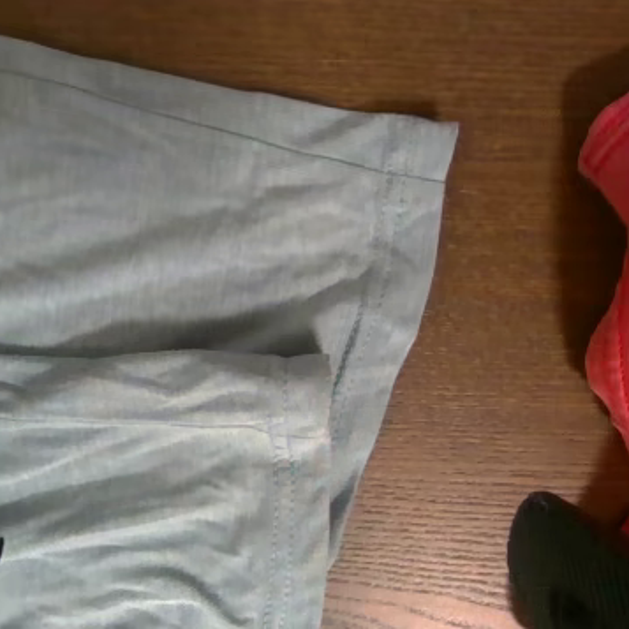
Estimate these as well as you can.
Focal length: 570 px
how far till the fingertips are even with the cloth at (62,261)
Answer in centimetres. Digits only.
12.2

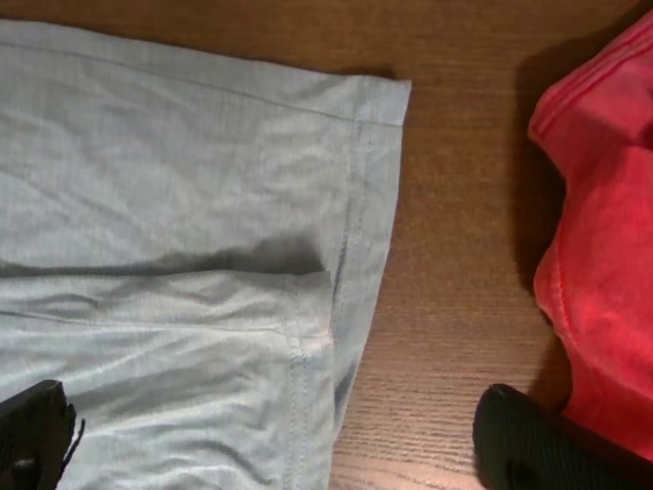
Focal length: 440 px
how far till the fingertips are even with the cloth at (619,124)
Answer in centimetres. Digits only.
11.4

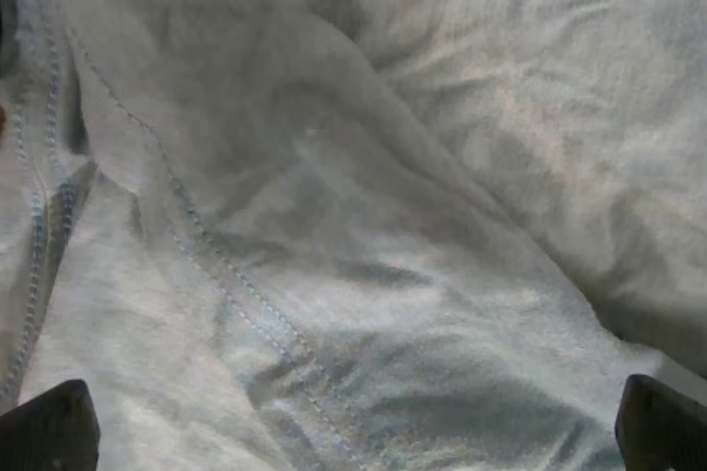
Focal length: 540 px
how far till the fingertips are even with the cloth at (424,171)
Answer in centimetres. Digits only.
4.1

